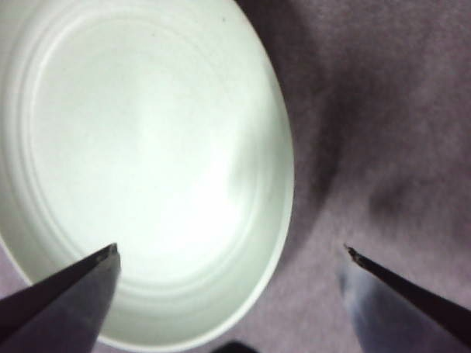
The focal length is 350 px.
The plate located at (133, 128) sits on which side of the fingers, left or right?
left
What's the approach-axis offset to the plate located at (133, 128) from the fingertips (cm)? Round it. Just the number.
7
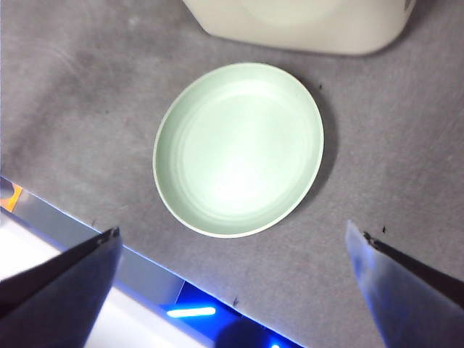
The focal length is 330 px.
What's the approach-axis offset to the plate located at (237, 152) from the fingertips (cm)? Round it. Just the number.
25
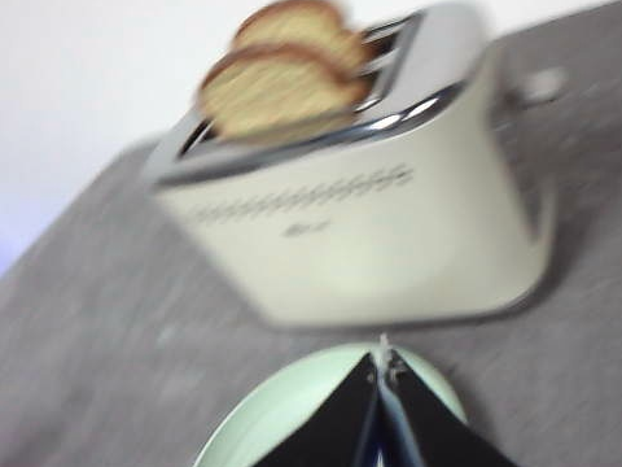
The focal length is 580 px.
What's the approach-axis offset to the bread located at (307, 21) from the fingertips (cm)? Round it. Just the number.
30
